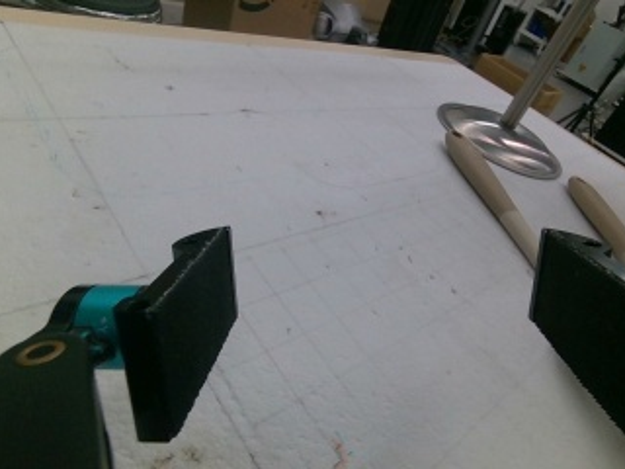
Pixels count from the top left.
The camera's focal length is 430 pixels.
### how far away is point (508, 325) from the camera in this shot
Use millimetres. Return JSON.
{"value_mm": 227}

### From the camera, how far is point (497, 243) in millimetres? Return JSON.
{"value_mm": 288}

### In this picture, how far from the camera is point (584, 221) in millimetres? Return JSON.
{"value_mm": 361}

